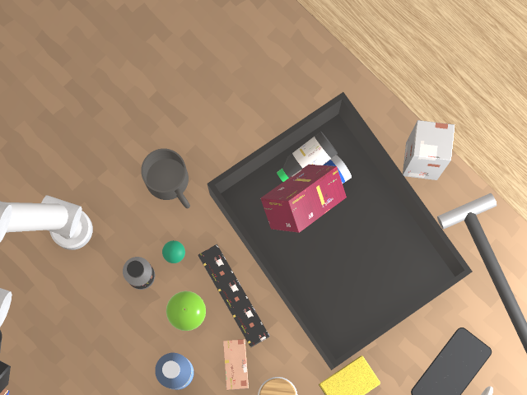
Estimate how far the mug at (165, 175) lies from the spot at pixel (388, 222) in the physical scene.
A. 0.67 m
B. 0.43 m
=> B
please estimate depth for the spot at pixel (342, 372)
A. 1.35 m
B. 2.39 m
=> B
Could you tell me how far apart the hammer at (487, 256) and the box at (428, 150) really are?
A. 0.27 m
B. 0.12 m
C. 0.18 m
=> A
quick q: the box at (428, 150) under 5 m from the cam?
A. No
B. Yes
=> B
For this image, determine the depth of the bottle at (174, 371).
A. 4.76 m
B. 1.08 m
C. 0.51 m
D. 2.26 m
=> D
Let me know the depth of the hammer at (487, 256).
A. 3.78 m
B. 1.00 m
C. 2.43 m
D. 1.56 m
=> C
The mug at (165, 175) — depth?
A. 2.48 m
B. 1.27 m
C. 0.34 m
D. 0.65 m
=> A
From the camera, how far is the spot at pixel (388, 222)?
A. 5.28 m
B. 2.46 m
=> B
